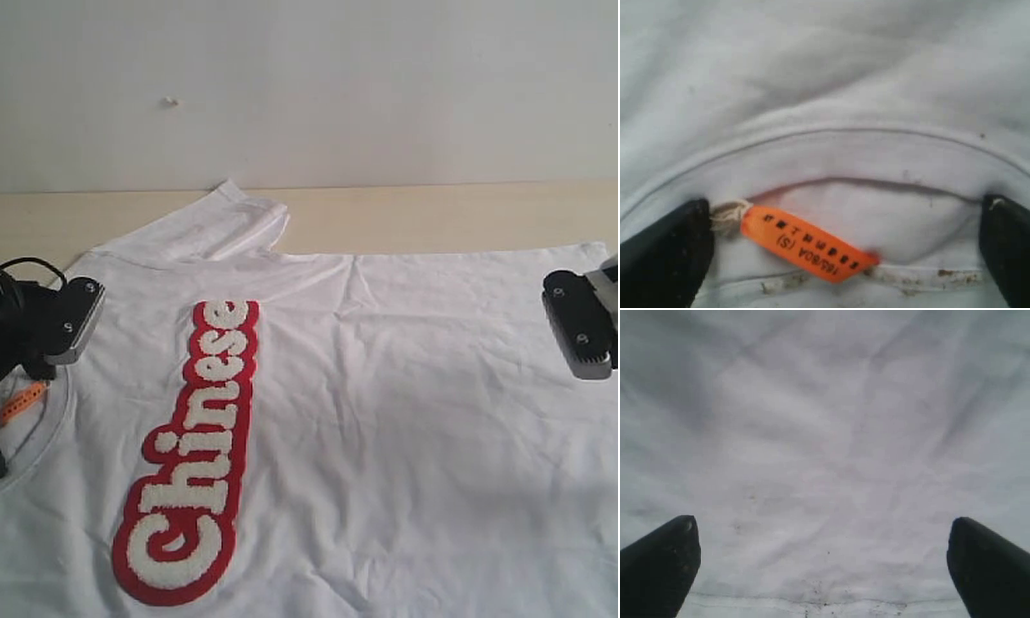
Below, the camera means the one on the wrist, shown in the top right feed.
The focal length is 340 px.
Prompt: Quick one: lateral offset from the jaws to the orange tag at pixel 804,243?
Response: Left 13 millimetres

